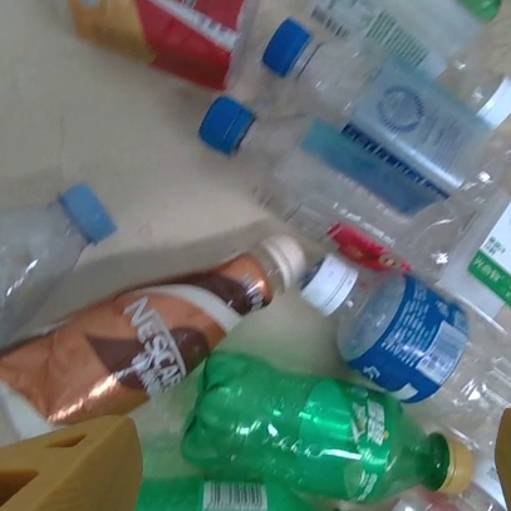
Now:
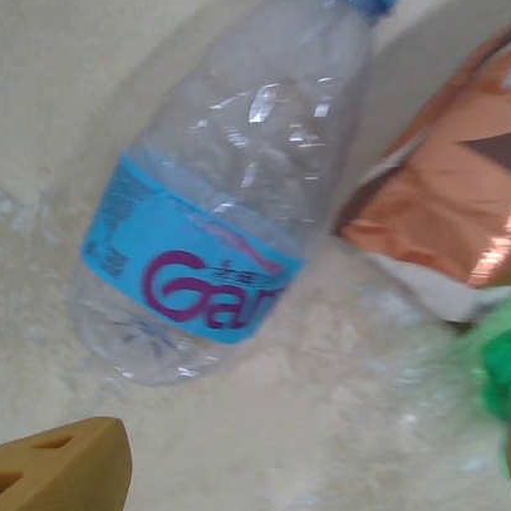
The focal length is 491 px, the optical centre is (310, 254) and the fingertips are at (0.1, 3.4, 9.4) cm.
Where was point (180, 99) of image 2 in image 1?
out of view
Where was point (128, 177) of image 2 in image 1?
out of view
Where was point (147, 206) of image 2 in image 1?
out of view
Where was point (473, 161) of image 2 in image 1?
[85, 347]
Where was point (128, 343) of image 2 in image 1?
out of view
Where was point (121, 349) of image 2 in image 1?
out of view
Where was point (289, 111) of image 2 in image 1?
out of view
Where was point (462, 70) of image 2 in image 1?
[114, 294]
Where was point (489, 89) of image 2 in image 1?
[116, 310]
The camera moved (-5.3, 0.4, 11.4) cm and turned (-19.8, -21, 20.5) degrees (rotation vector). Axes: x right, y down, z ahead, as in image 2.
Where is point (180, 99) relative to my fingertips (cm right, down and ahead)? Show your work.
Match in image 1: out of view, so can't triangulate
Estimated depth ≈ 15.7 cm
Right of the camera = (x − centre x) × depth ÷ focal length = (180 − 310) × 15.7 ÷ 491 = -4.2 cm
Down from the camera = (y − centre y) × depth ÷ focal length = (99 − 254) × 15.7 ÷ 491 = -5.0 cm
Offset = (right, down, depth) − fingertips = (-4.2, -5.0, 15.7) − (0.1, 3.4, 9.4) = (-4.3, -8.4, 6.3) cm
Between the fingers? no
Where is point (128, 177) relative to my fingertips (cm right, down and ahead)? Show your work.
Match in image 1: out of view, so can't triangulate
Estimated depth ≈ 15.2 cm
Right of the camera = (x − centre x) × depth ÷ focal length = (128 − 310) × 15.2 ÷ 491 = -5.6 cm
Down from the camera = (y − centre y) × depth ÷ focal length = (177 − 254) × 15.2 ÷ 491 = -2.4 cm
Offset = (right, down, depth) − fingertips = (-5.6, -2.4, 15.2) − (0.1, 3.4, 9.4) = (-5.7, -5.8, 5.8) cm
Between the fingers? no
